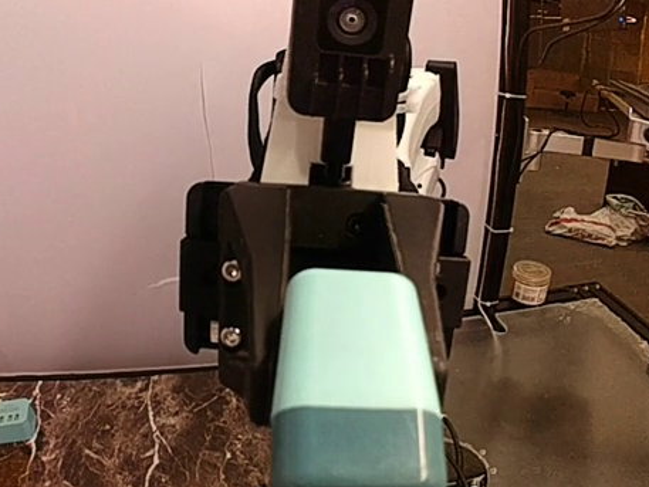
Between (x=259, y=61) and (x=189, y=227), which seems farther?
(x=259, y=61)

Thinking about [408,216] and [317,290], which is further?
[408,216]

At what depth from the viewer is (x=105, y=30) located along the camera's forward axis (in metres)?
0.521

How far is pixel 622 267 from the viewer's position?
2.675 meters

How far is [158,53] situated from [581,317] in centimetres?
77.3

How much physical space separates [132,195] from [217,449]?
0.344 m

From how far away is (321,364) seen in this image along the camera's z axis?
0.244ft

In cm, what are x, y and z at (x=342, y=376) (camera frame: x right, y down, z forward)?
(0.3, 2.0, 7.3)

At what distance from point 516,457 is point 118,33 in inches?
27.30

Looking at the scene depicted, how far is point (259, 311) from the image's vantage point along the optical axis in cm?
9.9

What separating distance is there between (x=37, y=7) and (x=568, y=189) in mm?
4365

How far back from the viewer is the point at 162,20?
1.744ft

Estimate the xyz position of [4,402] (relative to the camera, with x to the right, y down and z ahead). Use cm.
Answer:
(-41.4, 20.6, 51.5)

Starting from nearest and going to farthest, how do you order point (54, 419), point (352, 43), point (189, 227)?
1. point (352, 43)
2. point (189, 227)
3. point (54, 419)

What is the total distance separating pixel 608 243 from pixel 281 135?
343.9 centimetres

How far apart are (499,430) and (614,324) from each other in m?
0.359

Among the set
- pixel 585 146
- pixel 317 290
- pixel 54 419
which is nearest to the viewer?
pixel 317 290

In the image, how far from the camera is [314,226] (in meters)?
0.158

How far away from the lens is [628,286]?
2.457 meters

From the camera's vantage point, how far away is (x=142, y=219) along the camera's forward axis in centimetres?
63.0

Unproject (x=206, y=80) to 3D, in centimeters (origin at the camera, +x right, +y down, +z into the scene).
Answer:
(-14.6, -20.4, 57.3)

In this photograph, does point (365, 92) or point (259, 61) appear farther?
point (259, 61)

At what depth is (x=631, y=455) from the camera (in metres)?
0.474
